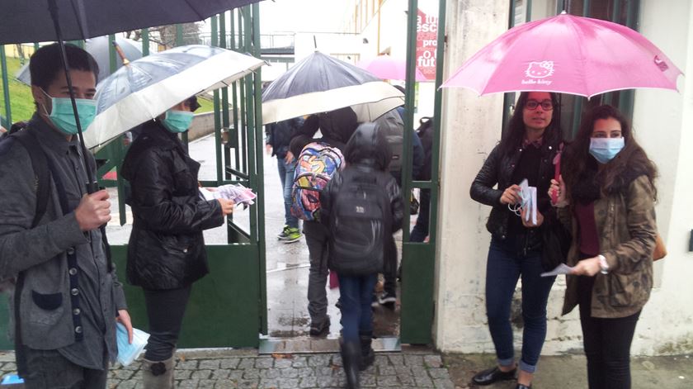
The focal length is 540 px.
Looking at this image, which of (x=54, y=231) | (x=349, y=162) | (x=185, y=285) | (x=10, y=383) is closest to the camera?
(x=54, y=231)

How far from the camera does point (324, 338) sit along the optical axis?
13.9 ft

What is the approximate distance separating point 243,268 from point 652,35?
10.6ft

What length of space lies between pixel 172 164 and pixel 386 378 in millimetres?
2003

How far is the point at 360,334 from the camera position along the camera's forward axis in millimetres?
3666

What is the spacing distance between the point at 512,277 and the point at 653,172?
40.9 inches

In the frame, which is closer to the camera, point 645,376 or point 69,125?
point 69,125

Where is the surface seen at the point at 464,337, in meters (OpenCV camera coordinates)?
(0.87, 1.05, 3.96)

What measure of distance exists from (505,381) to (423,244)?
1072mm

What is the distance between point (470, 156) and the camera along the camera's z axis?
3.72 meters

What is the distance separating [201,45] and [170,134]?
60 centimetres

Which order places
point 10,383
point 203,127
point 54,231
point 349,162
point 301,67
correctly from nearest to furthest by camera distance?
point 54,231, point 10,383, point 349,162, point 301,67, point 203,127

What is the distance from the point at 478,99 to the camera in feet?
12.0

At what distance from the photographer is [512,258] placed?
3.23 metres

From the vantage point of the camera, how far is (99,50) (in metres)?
4.03

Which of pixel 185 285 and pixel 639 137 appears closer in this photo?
pixel 185 285

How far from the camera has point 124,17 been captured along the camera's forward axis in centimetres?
229

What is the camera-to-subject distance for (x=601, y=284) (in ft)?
8.54

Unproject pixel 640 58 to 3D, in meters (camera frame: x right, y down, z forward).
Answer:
(1.30, -0.60, 2.38)

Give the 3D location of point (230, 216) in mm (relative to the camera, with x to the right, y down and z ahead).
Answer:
(-879, 169, 4090)

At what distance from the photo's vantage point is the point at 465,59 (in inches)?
142

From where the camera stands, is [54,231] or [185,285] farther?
[185,285]

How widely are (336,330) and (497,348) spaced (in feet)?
4.56
